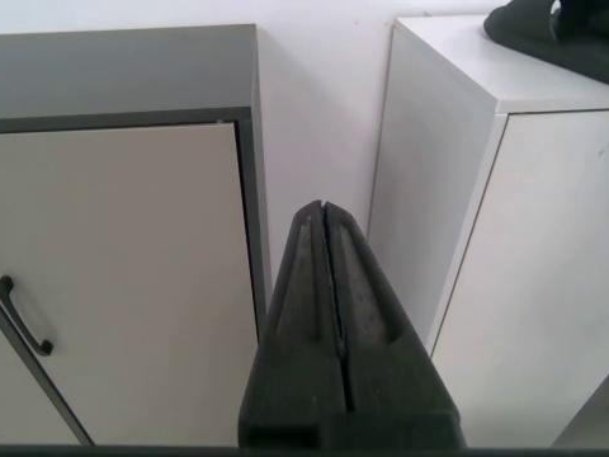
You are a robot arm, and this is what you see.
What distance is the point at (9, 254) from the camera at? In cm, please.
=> 36.5 centimetres.
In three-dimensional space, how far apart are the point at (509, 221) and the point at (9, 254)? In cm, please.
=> 46.0 centimetres.
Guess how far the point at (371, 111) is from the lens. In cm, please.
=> 60.9 centimetres.
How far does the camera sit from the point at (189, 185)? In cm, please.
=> 34.5 centimetres.
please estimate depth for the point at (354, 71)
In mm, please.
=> 575 millimetres.
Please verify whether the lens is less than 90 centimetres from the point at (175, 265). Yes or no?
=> Yes.
